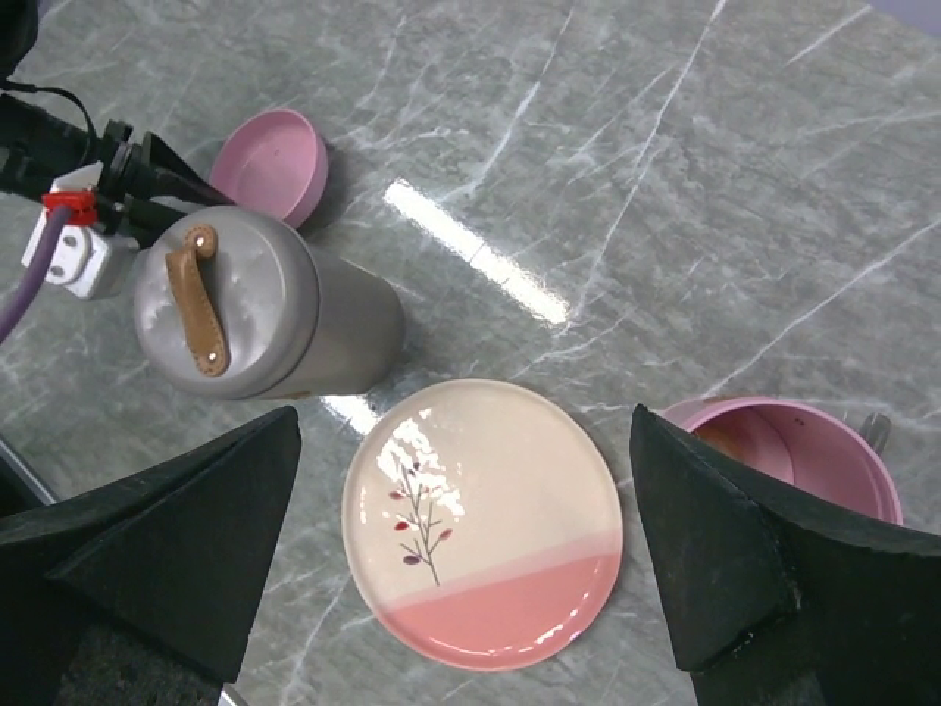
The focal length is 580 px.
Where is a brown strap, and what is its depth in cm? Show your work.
Location: (208, 346)
Edge pixels: (189, 231), (203, 373)
Apparent size = √((203 − 189)² + (373 − 231)²) = 143 px
True size ≈ 7.8 cm
Depth = focal length × true size ÷ apparent size = 580 × 7.8 ÷ 143 = 31.6 cm
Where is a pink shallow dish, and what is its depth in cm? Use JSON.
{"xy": [269, 168], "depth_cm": 49.1}
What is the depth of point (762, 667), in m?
0.078
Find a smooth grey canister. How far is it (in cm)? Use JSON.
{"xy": [256, 316], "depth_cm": 30.3}
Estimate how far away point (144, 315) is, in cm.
31.9
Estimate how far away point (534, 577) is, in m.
0.414
